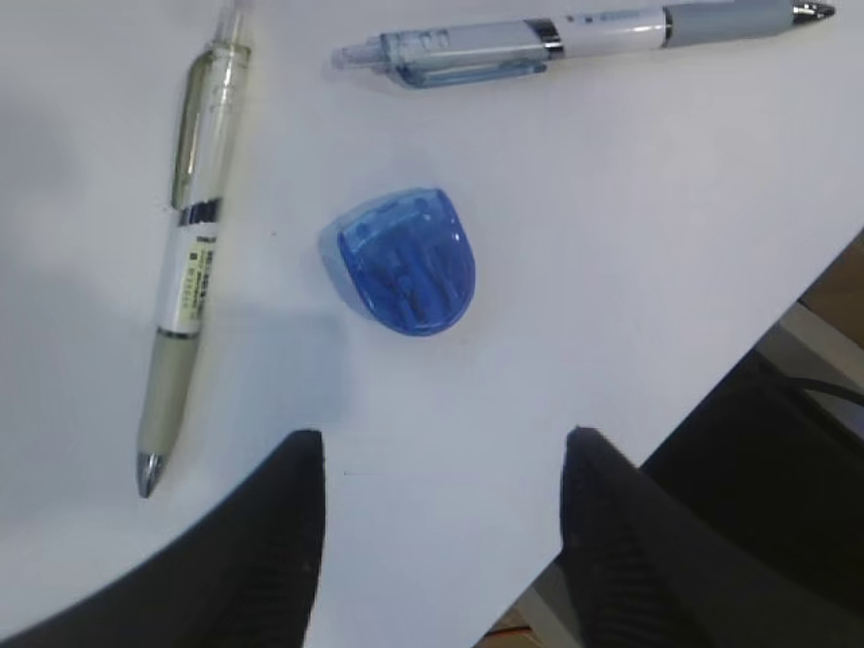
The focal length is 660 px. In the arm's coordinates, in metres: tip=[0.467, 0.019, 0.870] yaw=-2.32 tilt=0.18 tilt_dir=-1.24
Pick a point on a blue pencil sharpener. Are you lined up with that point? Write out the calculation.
Blue pencil sharpener: at (407, 263)
Where the gripper would land: (415, 337)
Gap right in the picture ≈ -0.004 m
Gap up in the picture ≈ 0.026 m
Picture right, in the arm's axes = (cos(yaw), sin(yaw)) = (cos(-2.32), sin(-2.32)) = (-0.681, -0.732)
Picture up, in the arm's axes = (-sin(yaw), cos(yaw)) = (0.732, -0.681)
Move = gap right × picture right + gap up × picture up = -0.004 × (-0.681, -0.732) + 0.026 × (0.732, -0.681) = (0.022, -0.015) m
Target = tip + move = (0.467, 0.019) + (0.022, -0.015) = (0.489, 0.004) m
Length of the move = √(0.022² + (-0.015)²) = 0.027 m
Lined up (within 0.02 m)? 0.027 ≥ 0.02, so no
